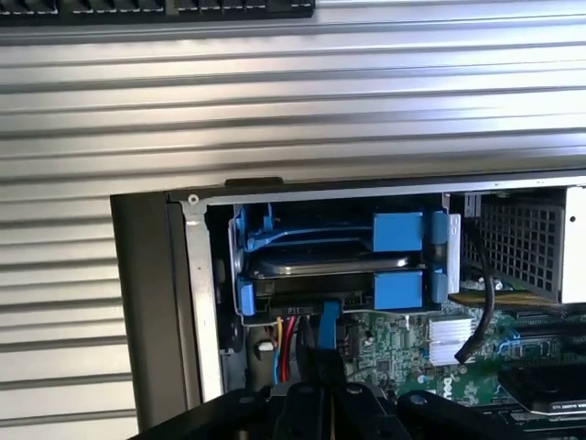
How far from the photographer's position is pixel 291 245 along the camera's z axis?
22.4 cm

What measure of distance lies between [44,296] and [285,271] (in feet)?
0.94

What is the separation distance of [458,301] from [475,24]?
260mm

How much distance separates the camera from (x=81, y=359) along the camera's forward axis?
0.36m

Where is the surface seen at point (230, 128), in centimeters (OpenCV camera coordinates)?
(-5.8, -9.0, 33.9)

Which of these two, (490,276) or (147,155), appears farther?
(147,155)

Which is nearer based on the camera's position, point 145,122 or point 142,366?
point 142,366

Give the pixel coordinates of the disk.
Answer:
[330, 266]

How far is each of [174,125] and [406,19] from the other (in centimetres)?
23.8

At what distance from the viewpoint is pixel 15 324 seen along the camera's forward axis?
13.85 inches

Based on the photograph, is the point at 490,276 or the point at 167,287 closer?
the point at 167,287

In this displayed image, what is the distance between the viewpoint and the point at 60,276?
1.145ft

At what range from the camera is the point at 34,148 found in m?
0.33

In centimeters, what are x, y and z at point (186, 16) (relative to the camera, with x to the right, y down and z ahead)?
(-9.1, -17.8, 30.7)

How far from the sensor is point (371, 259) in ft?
0.66

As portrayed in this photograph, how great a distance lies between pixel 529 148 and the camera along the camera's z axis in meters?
0.35

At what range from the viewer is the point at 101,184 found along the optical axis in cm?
34.0

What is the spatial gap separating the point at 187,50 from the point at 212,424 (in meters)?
0.33
